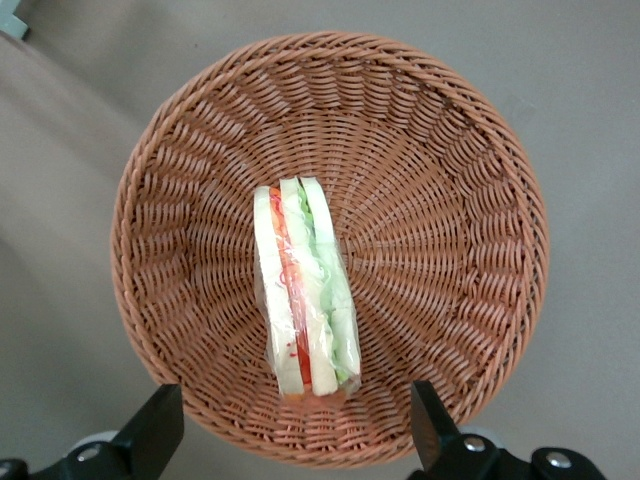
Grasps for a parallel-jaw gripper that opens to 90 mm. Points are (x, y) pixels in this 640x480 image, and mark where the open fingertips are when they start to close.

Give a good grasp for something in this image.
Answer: [[239, 311], [378, 269]]

